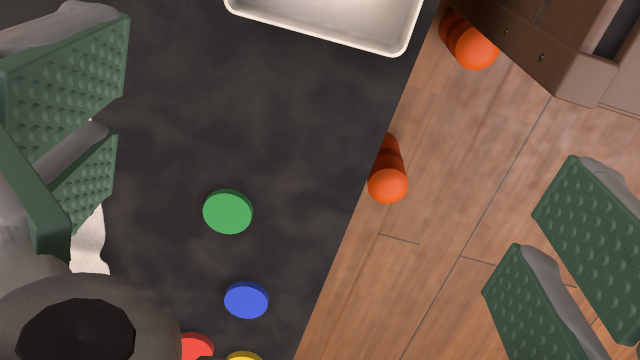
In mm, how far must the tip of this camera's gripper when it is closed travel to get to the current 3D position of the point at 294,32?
255

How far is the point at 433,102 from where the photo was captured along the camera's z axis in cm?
119.8

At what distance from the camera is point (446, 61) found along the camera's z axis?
1146 mm

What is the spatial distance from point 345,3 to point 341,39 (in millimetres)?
31

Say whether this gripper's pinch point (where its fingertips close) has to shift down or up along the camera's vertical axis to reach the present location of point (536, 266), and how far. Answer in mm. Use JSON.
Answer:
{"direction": "down", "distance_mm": 25}

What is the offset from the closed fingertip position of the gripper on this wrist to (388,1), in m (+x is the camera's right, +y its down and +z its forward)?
(0.046, -0.126, 0.214)

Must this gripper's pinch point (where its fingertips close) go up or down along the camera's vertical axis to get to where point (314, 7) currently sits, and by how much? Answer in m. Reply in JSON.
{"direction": "up", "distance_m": 0.123}

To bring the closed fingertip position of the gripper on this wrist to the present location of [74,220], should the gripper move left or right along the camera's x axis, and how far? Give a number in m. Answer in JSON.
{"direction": "left", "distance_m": 0.060}

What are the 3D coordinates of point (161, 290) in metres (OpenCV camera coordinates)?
(-0.162, 0.113, 0.491)

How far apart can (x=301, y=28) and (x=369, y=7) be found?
0.054 meters

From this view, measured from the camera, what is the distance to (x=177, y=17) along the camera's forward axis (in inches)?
14.02

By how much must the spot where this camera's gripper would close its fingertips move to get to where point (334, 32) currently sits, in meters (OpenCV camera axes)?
(0.007, -0.105, 0.217)

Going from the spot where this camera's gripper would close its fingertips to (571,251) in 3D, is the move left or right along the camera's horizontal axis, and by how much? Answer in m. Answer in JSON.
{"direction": "right", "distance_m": 0.056}

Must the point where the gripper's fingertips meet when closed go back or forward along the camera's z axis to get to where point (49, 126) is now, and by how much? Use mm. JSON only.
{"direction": "back", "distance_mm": 41}

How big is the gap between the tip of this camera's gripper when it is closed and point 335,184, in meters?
0.294

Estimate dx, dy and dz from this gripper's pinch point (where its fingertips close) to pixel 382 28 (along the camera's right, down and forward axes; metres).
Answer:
(0.043, -0.110, 0.223)

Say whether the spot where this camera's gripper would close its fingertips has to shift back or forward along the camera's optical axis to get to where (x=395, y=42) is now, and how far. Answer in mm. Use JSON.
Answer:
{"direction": "forward", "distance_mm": 225}

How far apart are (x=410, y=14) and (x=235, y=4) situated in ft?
0.403

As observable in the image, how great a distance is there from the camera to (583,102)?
297mm

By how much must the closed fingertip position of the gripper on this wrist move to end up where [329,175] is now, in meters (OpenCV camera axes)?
(0.005, -0.002, 0.289)
